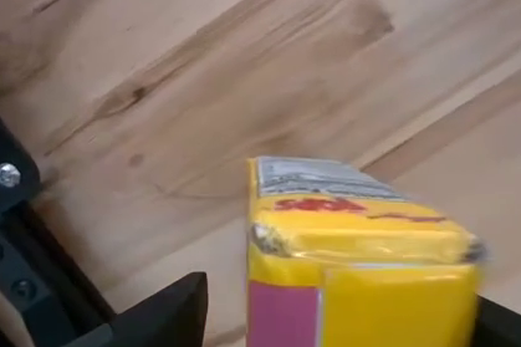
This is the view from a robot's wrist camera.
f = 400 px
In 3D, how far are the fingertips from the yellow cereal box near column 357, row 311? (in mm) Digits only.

44

